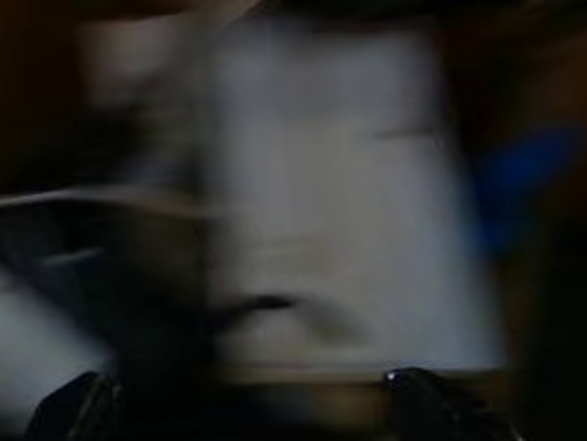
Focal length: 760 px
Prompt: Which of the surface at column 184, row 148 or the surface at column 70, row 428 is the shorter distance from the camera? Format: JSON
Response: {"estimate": "surface at column 70, row 428"}

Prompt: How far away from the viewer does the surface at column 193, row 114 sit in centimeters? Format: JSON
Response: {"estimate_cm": 35.4}

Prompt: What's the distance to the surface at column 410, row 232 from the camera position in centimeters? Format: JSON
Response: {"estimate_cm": 33.2}

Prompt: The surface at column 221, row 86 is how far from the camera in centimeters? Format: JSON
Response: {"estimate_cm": 34.6}

